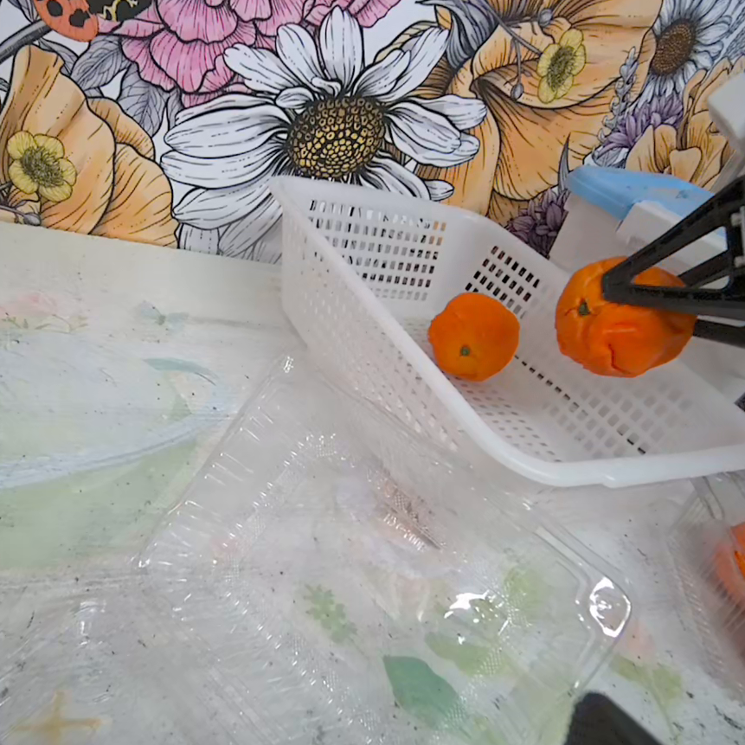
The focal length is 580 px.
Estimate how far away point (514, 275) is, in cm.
57.7
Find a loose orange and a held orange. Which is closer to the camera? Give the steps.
Loose orange: pixel (474, 337), depth ≈ 50.2 cm
Held orange: pixel (619, 333), depth ≈ 34.0 cm
Comparison: 34.0 < 50.2
Closer to the camera: held orange
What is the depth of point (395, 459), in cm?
40.8
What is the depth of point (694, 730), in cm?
31.2
